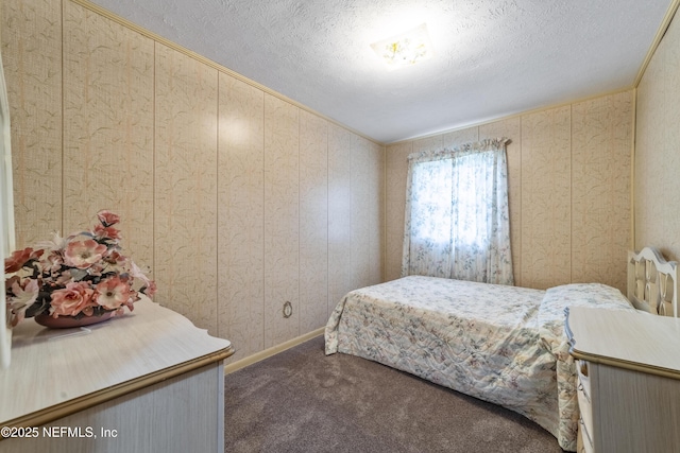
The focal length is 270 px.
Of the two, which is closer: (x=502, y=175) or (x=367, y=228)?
(x=502, y=175)

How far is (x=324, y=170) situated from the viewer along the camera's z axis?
3025 millimetres

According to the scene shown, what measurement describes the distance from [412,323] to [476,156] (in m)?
2.12

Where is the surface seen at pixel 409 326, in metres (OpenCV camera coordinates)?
(0.55, 0.79, 2.17)

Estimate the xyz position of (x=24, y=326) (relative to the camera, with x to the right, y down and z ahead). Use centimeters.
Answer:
(-105, 33, 92)

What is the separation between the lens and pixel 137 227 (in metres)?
1.70

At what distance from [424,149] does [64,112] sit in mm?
3393

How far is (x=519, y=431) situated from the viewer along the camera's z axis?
61.3 inches

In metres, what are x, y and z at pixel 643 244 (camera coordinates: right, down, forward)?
(2.37, 0.14, 2.14)

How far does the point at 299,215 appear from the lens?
272 cm

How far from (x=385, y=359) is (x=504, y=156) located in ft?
8.06

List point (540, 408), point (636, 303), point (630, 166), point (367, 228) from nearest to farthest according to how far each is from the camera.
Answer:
point (540, 408)
point (636, 303)
point (630, 166)
point (367, 228)

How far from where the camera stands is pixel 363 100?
8.63 ft

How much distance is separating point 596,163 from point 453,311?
2020 mm

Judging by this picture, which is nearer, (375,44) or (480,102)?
(375,44)

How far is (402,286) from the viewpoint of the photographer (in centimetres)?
281

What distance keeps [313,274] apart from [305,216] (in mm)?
613

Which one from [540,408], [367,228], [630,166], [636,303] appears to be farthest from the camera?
[367,228]

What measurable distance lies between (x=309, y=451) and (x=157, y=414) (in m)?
1.09

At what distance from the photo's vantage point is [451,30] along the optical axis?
1.70 meters

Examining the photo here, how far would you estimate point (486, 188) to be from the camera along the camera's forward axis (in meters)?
3.08

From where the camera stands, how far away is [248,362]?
7.47ft

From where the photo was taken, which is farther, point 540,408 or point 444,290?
point 444,290
